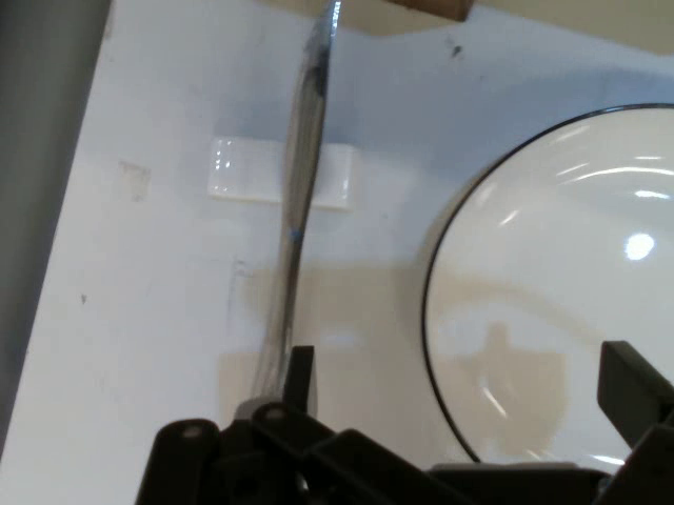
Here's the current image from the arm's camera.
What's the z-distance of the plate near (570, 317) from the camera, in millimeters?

Approx. 299 millimeters

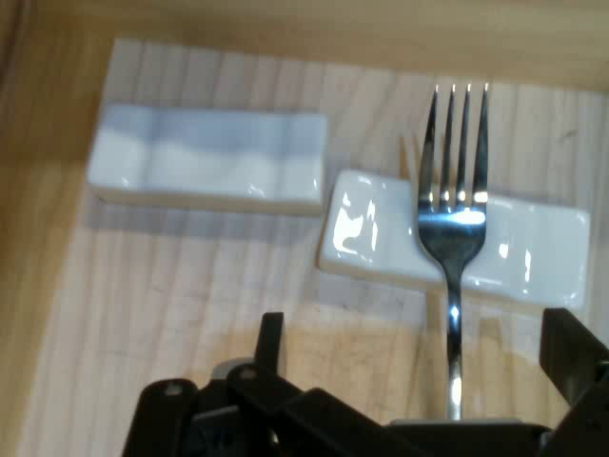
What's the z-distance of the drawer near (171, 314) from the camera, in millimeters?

Approx. 262 millimeters

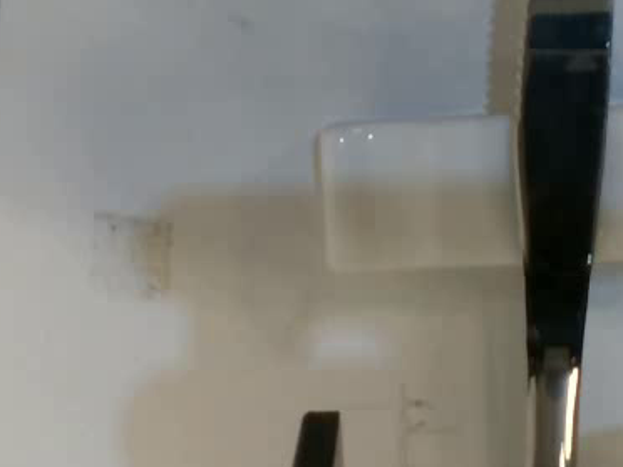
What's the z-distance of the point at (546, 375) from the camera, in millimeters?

Approx. 218 millimeters

